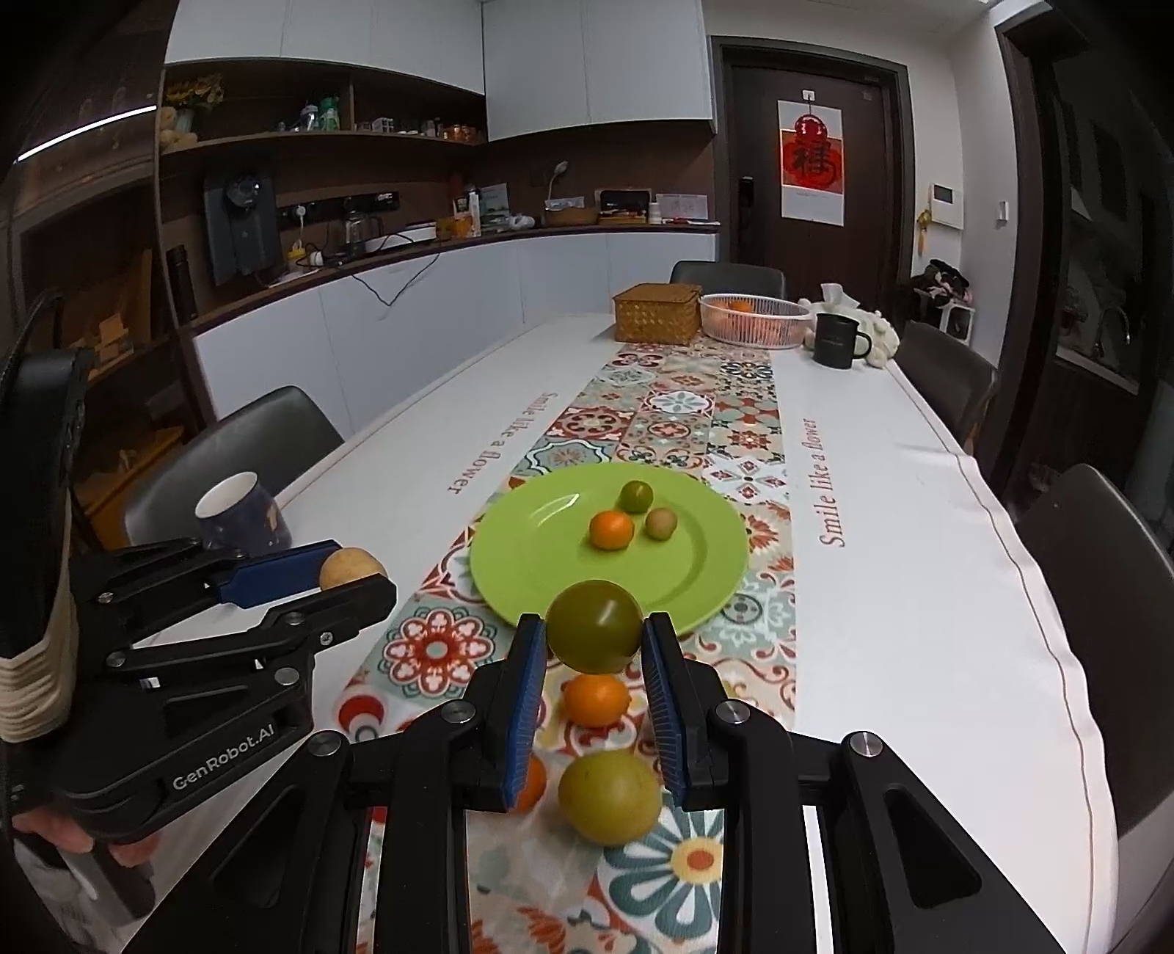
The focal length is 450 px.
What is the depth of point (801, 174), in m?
1.609
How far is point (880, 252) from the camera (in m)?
1.693
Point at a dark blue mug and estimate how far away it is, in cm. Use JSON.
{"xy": [238, 514], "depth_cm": 31.3}
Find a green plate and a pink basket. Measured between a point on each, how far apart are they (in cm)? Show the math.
Green plate: pixel (532, 548), depth ≈ 36.8 cm
Pink basket: pixel (735, 319), depth ≈ 81.4 cm
Gap in the image plane ≈ 52.2 cm
Depth gap = 81.4 - 36.8 = 44.6 cm
Distance = sqrt(gap in the image plane^2 + depth gap^2) = sqrt(52.2^2 + 44.6^2) = 68.7 cm
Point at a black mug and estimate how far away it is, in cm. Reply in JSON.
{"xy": [837, 332], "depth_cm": 71.8}
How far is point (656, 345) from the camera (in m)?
0.862
